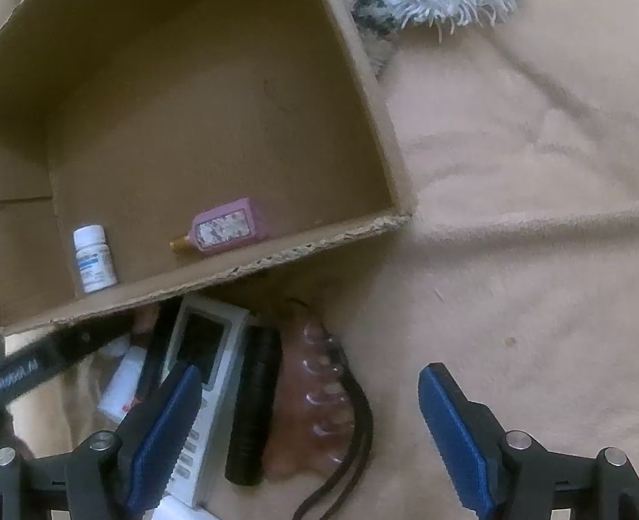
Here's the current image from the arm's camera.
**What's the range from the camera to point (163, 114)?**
21.5 centimeters

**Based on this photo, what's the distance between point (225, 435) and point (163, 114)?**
20.5 centimeters

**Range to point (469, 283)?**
15.7 centimeters

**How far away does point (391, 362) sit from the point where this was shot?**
16.2 centimeters

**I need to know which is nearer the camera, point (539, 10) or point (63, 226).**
Point (539, 10)

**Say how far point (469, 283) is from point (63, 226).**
30.9 centimeters

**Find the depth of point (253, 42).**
19.1 centimeters

